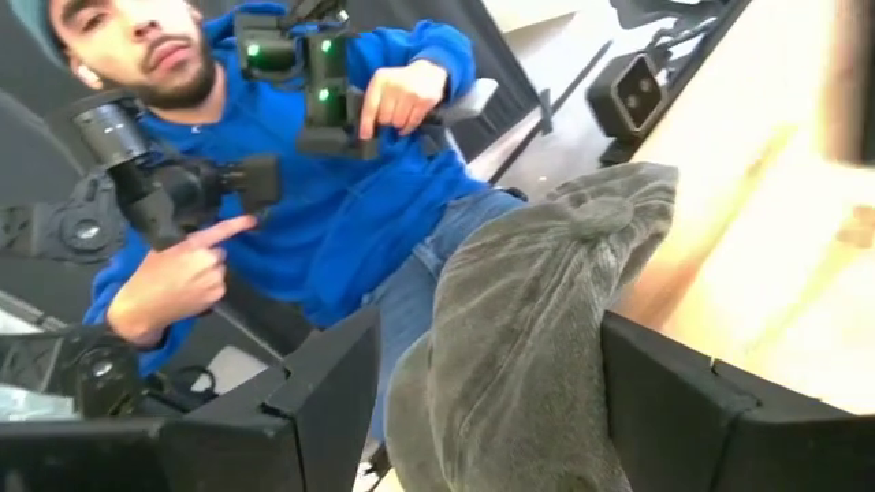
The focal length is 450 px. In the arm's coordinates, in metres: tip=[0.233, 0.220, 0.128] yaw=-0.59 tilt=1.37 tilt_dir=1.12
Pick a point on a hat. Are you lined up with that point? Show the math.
Hat: at (533, 315)
Spot straight below the gripper: (489, 325)
Offset right in the image: about 0.011 m
Offset up in the image: about -0.001 m
Image right, in the arm's axes = (cos(yaw), sin(yaw)) = (cos(-0.59), sin(-0.59)) = (0.831, -0.556)
Image up, in the arm's axes = (-sin(yaw), cos(yaw)) = (0.556, 0.831)
Move = offset right * image right + offset up * image up = 0.011 * (0.831, -0.556) + (-0.001) * (0.556, 0.831) = (0.009, -0.007) m
New position = tip + move = (0.233, 0.220) + (0.009, -0.007) = (0.242, 0.213) m
Length of the move = sqrt(0.009^2 + (-0.007)^2) = 0.011 m
Lined up (within 0.02 m)? 0.011 < 0.02, so yes
